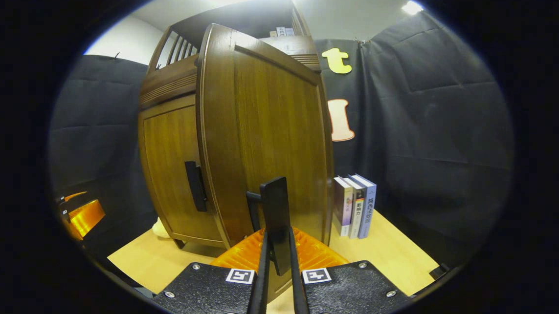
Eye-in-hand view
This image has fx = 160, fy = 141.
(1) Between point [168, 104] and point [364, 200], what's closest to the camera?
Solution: Point [168, 104]
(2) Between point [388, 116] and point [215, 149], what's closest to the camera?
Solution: Point [215, 149]
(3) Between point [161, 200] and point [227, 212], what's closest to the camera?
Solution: Point [227, 212]
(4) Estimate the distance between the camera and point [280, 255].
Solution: 12.9 cm
